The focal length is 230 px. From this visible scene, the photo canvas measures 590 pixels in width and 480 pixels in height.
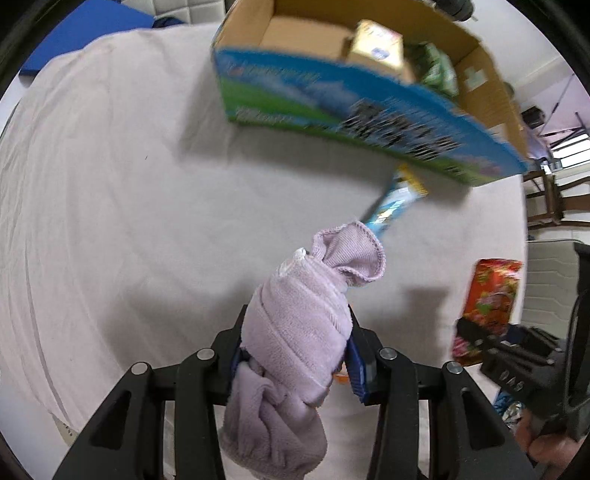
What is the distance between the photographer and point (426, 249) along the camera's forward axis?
22.2 cm

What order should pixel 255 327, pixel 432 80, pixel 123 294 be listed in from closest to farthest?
pixel 255 327 < pixel 123 294 < pixel 432 80

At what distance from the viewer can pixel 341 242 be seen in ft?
0.339

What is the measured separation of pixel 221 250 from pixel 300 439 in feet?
0.539

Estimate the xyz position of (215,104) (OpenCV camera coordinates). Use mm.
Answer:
(-86, -148, 207)

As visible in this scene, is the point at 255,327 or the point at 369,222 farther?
the point at 369,222

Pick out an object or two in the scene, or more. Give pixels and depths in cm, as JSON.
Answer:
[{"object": "white cloth", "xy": [105, 219], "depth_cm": 18.1}, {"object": "open milk carton box", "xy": [353, 95], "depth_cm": 14.3}, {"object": "rolled lilac sock", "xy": [301, 321], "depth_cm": 8.4}]

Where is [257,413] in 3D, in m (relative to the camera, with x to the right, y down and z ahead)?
(-0.013, 0.060, 0.063)

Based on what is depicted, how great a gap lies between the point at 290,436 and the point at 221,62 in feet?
0.666

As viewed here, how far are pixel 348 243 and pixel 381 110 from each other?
0.408ft

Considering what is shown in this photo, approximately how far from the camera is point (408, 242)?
0.722ft

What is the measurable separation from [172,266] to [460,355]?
281 mm

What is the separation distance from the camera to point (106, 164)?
7.31 inches

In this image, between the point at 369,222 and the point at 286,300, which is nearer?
the point at 286,300

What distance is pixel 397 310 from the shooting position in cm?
21.2

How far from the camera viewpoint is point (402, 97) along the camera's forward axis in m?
0.129

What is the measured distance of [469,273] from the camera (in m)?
0.229

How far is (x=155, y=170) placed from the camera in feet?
0.638
